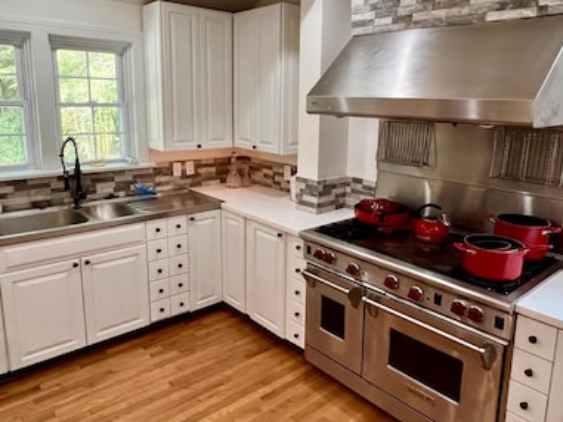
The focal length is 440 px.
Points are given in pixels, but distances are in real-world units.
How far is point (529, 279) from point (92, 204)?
2.80 metres

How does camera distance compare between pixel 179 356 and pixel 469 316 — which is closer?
pixel 469 316

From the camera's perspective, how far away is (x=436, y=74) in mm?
1981

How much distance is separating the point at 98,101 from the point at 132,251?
4.01 ft

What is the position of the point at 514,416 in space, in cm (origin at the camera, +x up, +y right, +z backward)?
(-84, 96, -185)

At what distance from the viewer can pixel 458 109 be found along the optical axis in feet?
5.88

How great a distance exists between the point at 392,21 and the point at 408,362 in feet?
5.96

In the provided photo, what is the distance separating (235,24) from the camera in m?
3.43

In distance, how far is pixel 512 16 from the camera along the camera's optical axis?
1937 millimetres

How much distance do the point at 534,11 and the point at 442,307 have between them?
1.38 meters

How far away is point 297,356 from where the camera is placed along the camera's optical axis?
2962mm

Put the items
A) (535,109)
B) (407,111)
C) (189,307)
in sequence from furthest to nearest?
1. (189,307)
2. (407,111)
3. (535,109)

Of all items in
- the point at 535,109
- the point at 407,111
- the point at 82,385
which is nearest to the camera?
the point at 535,109

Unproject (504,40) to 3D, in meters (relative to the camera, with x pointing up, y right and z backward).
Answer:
(0.76, 0.99, -1.87)

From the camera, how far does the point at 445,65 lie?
1.98 m

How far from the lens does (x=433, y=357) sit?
206 cm

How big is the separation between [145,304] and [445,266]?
2.01 metres

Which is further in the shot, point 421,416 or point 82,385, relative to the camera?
point 82,385

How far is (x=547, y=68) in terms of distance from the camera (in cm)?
165

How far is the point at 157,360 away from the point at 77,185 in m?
1.32

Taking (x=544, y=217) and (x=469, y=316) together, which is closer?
(x=469, y=316)

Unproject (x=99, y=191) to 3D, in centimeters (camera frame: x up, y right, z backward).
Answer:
(16, -134, -336)

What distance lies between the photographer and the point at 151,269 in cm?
308
